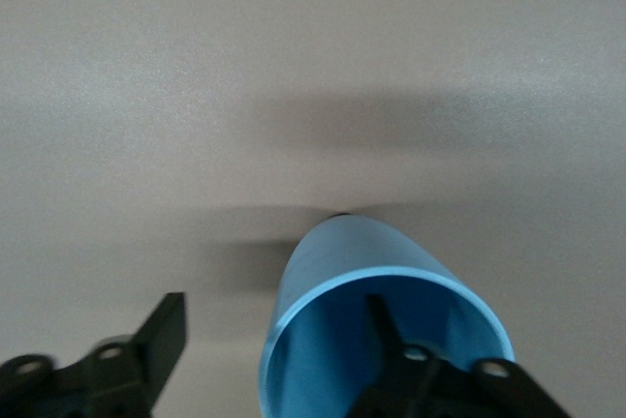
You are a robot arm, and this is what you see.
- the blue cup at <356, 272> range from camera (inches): 4.3
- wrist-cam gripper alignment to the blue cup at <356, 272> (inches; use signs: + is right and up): [1.0, 1.6]
